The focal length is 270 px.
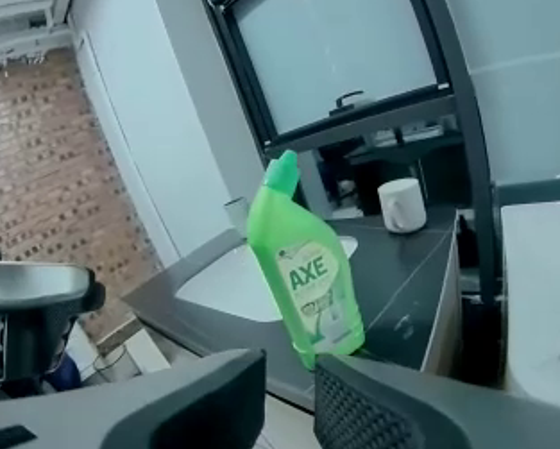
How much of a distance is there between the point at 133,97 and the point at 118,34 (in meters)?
0.376

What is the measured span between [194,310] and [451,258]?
494mm

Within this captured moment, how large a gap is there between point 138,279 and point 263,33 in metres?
2.028

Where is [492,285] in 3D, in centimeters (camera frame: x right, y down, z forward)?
(86.7, 25.2, 91.0)

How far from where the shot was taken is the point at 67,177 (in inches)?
68.34

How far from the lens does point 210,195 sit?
4.275 ft

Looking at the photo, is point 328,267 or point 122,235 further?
point 122,235

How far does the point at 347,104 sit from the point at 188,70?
27.79 inches

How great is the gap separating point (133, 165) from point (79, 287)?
1.902m

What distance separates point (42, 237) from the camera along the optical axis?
158.9 centimetres

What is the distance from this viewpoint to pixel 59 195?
5.573ft

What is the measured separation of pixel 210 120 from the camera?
45.07 inches

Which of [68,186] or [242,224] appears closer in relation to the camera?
[242,224]

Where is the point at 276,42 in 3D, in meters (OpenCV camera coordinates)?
(-0.023, -0.829, 1.088)

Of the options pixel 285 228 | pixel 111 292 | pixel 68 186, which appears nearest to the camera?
pixel 285 228

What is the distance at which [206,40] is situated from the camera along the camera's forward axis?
3.704ft

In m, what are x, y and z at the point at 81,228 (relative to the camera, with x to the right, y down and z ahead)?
(-1.511, 0.029, 1.809)

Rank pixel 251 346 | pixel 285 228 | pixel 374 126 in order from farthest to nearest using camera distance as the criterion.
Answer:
pixel 374 126 → pixel 251 346 → pixel 285 228

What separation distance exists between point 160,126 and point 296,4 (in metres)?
0.890

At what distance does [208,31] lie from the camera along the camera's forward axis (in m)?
1.136

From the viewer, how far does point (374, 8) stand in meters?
0.789

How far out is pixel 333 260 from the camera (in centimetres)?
26.0

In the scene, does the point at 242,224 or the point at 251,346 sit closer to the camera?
the point at 251,346
